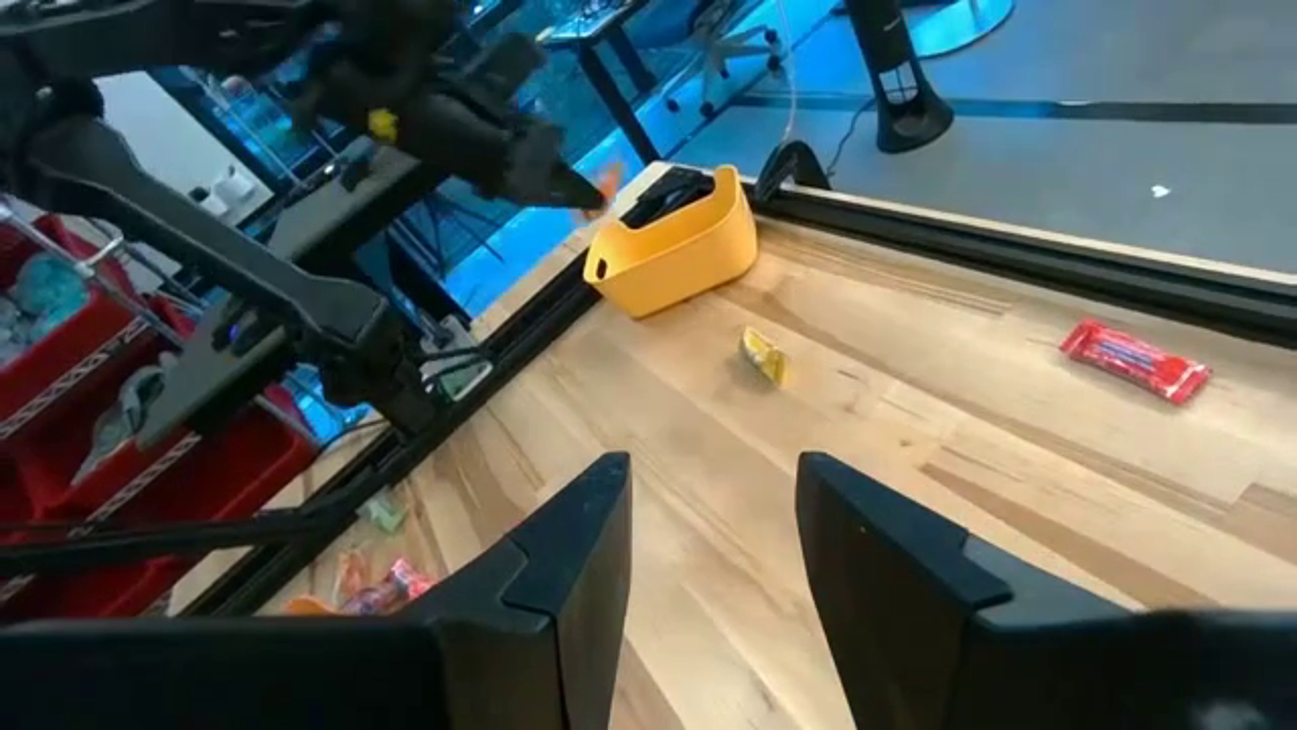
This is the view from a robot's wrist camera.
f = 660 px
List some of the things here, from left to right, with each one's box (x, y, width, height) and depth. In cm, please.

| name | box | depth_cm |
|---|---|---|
| red plastic bin | [0, 215, 136, 225] | 175.7 |
| red plastic bin | [0, 300, 314, 323] | 208.0 |
| yellow plastic basket | [584, 166, 174, 152] | 54.5 |
| yellow wrapped candy | [740, 326, 48, 59] | 46.8 |
| red candy bar | [1060, 320, 150, 84] | 30.9 |

